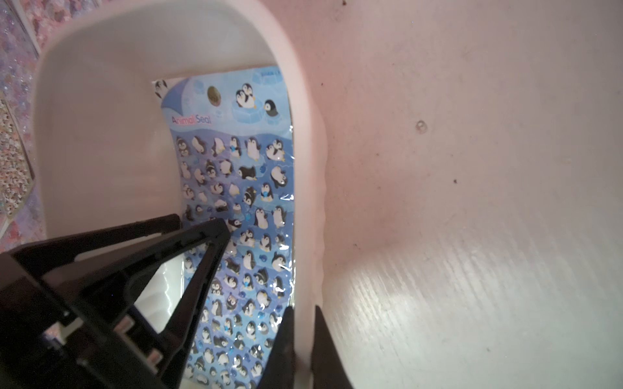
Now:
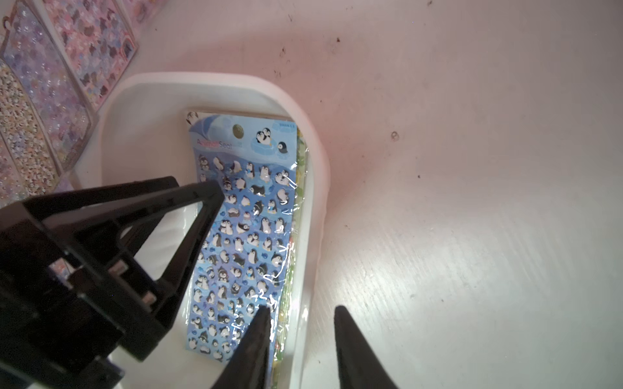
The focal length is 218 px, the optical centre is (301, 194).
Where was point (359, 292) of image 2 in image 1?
[373, 331]
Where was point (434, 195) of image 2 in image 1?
[477, 207]
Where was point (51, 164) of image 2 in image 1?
[26, 167]
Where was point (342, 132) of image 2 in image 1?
[350, 123]
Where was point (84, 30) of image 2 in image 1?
[53, 14]
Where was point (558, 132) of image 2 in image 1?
out of view
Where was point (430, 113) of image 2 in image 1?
[472, 94]
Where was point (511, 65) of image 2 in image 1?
[602, 17]
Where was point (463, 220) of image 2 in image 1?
[521, 243]
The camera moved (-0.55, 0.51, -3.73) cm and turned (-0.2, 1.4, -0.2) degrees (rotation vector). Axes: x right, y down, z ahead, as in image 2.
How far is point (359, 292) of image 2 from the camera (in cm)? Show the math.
Same point in image 1: (373, 331)
Lens distortion: small, but non-square pixels can throw off triangulation
Estimated depth ≈ 16.8 cm
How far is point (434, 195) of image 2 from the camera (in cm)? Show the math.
Same point in image 1: (477, 207)
Lens distortion: small
With the camera's turn undone = (477, 207) rotated by (0.2, -1.4, 0.2) degrees = (468, 207)
Shift in x = 468 - 434 = 34 px
Pixels from centre = 468 - 301 = 167 px
Depth = (focal length · move right - pixels from centre · move ahead) / shift = (218 · (-0.55) - 167 · (-3.73)) / 34 = (-119.9 - (-622.91)) / 34 = 503.01 / 34 = 14.8 cm
